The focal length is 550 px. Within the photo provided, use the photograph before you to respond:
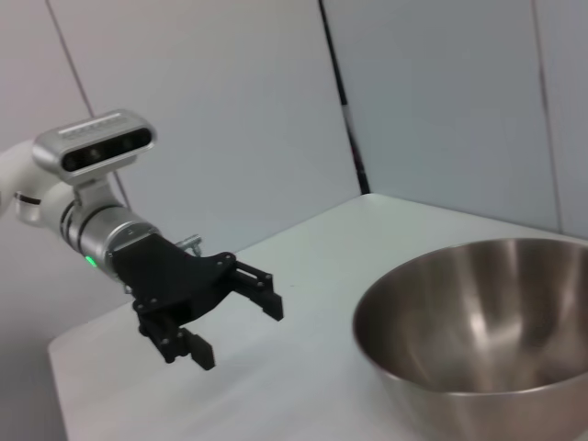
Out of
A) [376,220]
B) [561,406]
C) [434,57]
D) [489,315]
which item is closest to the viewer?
[561,406]

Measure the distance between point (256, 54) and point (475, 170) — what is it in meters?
0.379

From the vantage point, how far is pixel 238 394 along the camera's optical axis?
57.1 centimetres

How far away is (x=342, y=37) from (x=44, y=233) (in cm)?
54.4

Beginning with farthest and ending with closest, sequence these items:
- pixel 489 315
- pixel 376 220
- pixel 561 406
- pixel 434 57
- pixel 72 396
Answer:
pixel 376 220 > pixel 434 57 > pixel 72 396 > pixel 489 315 > pixel 561 406

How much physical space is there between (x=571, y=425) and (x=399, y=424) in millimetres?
139

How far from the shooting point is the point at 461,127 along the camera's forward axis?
759 millimetres

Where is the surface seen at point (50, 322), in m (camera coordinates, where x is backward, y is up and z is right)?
(-0.822, -0.147, -0.366)

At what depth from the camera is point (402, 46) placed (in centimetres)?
78.8

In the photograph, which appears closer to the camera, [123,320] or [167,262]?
[167,262]

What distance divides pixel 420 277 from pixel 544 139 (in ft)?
0.826

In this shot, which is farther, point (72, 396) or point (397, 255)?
point (397, 255)

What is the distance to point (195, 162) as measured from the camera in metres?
0.872

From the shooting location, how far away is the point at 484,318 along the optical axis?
52.0 centimetres

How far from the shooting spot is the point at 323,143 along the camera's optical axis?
972mm

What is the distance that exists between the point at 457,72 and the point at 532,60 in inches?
4.60

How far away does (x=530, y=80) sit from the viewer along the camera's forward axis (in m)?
0.633

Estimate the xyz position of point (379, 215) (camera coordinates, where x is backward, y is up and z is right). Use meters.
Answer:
(-0.925, 0.010, 0.133)

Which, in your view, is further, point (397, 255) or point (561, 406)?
point (397, 255)

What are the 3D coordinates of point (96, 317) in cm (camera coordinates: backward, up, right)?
(-85.1, -14.5, -31.0)

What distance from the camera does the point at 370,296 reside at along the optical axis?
51.4cm

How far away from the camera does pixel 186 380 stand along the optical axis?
62.2 cm

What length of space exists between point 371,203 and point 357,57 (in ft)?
0.834
